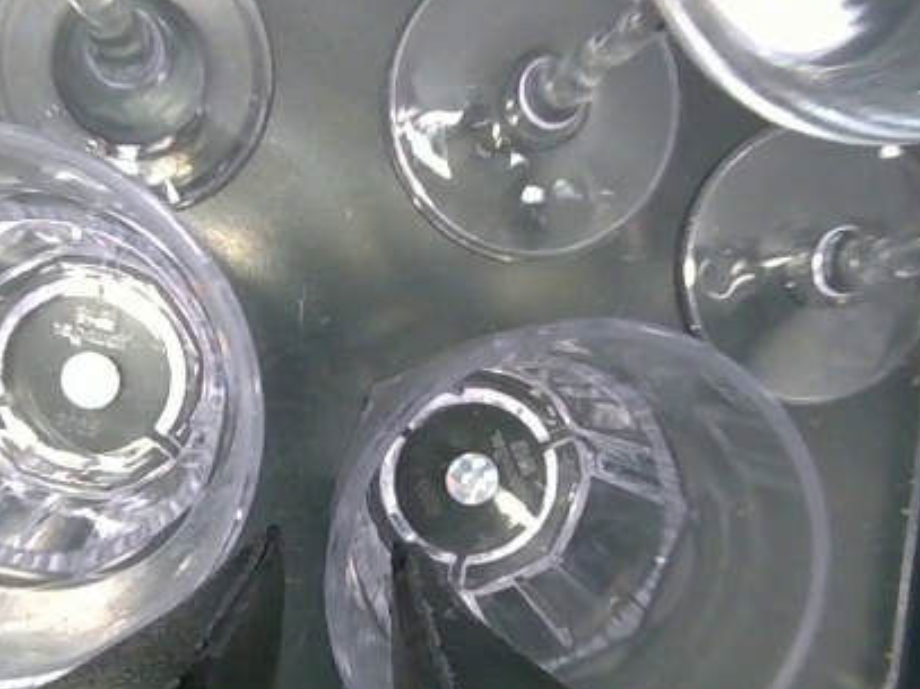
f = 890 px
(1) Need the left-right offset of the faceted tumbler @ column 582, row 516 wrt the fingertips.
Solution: right by 0.059 meters
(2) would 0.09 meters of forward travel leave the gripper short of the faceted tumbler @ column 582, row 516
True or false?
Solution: false
